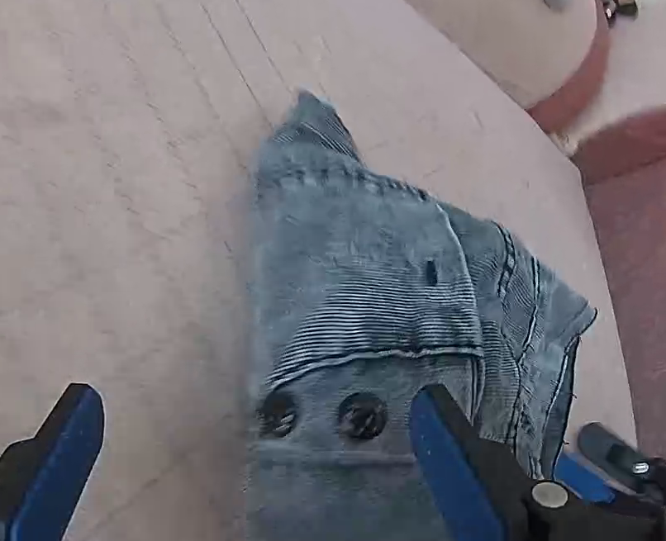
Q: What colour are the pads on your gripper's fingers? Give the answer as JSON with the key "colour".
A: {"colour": "blue"}
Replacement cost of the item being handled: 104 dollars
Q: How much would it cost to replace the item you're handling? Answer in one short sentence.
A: It would cost 104 dollars to replace.
Q: What's the camera depth reading for the pants at pixel (366, 360) (millimeters)? Leave out the unit.
A: 172
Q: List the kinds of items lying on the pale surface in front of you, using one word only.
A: Clothing
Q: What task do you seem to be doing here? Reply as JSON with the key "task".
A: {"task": "handling or folding a denim garment"}
